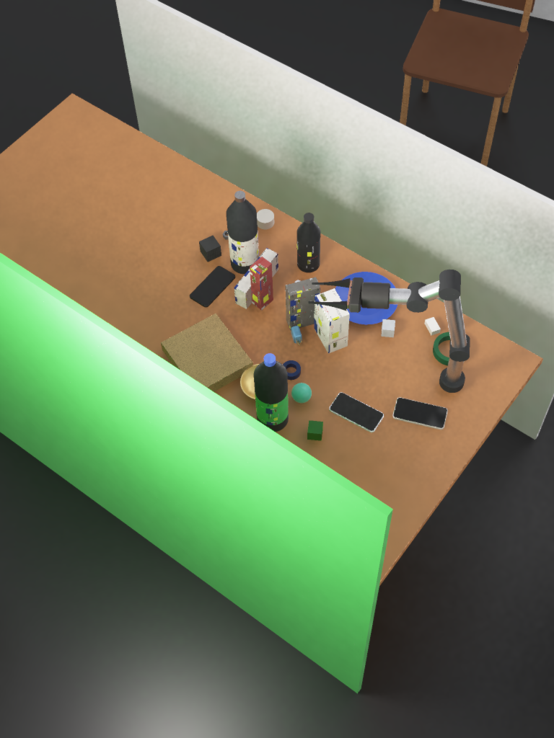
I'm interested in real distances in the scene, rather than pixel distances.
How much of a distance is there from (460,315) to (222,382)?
706 mm

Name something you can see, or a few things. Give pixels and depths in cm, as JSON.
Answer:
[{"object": "box", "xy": [299, 303], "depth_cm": 295.8}, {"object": "ball", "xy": [301, 393], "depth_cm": 288.8}]

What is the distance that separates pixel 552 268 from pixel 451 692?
1407 millimetres

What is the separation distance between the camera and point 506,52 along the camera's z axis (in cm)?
431.6

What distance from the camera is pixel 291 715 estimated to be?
337.4cm

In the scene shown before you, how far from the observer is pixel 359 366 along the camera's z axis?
2992 mm

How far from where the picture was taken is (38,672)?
346.3 centimetres

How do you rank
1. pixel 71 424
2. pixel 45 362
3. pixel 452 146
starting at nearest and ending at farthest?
pixel 45 362 < pixel 71 424 < pixel 452 146

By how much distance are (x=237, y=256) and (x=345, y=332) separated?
0.413 metres

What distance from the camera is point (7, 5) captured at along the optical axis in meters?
5.235

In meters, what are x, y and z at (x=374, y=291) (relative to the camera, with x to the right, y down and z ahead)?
(0.245, -0.194, 2.616)

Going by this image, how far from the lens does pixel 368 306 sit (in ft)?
8.647

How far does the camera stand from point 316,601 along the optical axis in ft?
9.709

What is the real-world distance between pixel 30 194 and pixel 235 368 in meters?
0.972

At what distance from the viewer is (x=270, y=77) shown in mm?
3325

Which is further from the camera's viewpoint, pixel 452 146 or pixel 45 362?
pixel 452 146

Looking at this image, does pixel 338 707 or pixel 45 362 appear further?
pixel 338 707

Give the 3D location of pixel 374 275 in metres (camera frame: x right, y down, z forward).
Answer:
(0.294, -0.281, 3.142)
